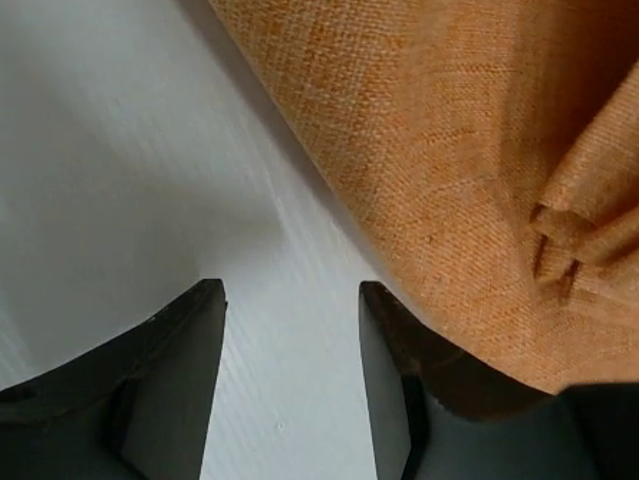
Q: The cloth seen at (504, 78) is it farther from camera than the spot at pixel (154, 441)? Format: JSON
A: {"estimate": true}
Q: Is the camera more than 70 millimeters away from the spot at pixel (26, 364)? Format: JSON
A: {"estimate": true}
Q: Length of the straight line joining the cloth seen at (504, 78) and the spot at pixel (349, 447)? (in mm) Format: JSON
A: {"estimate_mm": 140}
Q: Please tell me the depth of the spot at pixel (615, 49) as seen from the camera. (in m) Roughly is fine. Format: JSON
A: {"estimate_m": 0.19}
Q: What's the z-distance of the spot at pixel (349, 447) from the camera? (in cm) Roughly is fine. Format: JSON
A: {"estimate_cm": 21}
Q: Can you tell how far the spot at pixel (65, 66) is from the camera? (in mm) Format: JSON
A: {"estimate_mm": 120}
